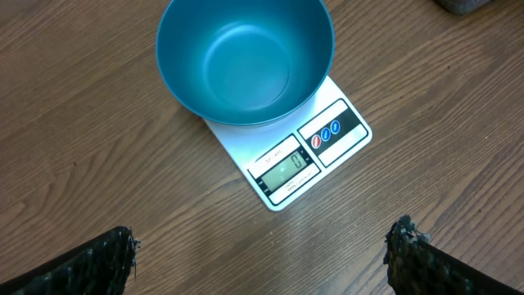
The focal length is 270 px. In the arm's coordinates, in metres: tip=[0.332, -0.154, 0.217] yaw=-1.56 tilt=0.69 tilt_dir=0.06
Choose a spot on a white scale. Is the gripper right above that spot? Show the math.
White scale: at (286, 152)
Where the gripper would land: (268, 220)
Gap right in the picture ≈ 0.022 m
Gap up in the picture ≈ 0.077 m
Picture right, in the arm's axes = (cos(yaw), sin(yaw)) = (cos(-1.56), sin(-1.56)) = (0.011, -1.000)
Picture up, in the arm's axes = (-sin(yaw), cos(yaw)) = (1.000, 0.011)
Move = gap right × picture right + gap up × picture up = 0.022 × (0.011, -1.000) + 0.077 × (1.000, 0.011) = (0.077, -0.021) m
Goal = tip + move = (0.332, -0.154) + (0.077, -0.021) = (0.409, -0.175) m
Distance to move = √(0.077² + (-0.021)²) = 0.080 m
Lined up (within 0.02 m)? 0.080 ≥ 0.02, so no
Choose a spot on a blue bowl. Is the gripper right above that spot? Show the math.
Blue bowl: at (246, 49)
Where the gripper would land: (268, 220)
Gap right in the picture ≈ -0.026 m
Gap up in the picture ≈ 0.195 m
Picture right, in the arm's axes = (cos(yaw), sin(yaw)) = (cos(-1.56), sin(-1.56)) = (0.011, -1.000)
Picture up, in the arm's axes = (-sin(yaw), cos(yaw)) = (1.000, 0.011)
Move = gap right × picture right + gap up × picture up = -0.026 × (0.011, -1.000) + 0.195 × (1.000, 0.011) = (0.195, 0.028) m
Goal = tip + move = (0.332, -0.154) + (0.195, 0.028) = (0.527, -0.126) m
Distance to move = √(0.195² + 0.028²) = 0.197 m
Lined up (within 0.02 m)? 0.197 ≥ 0.02, so no
